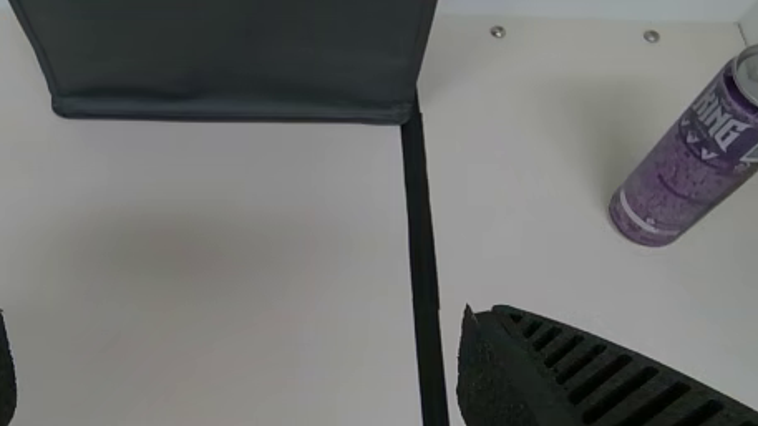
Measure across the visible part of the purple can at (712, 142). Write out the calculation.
Real span: about 5.7 cm
Endpoints: (685, 111), (745, 180)
Apparent span = sqrt((745 - 685)^2 + (180 - 111)^2) = 91 px
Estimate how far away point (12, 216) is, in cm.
49.9
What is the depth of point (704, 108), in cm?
39.0
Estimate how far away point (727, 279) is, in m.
0.484
